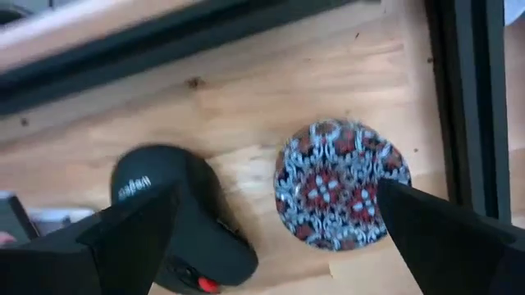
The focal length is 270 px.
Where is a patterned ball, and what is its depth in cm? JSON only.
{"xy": [336, 159], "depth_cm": 11.4}
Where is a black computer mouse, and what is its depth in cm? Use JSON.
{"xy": [210, 259], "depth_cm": 14.4}
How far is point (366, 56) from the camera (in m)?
0.139
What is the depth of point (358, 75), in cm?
14.2
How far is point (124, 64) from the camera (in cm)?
12.7
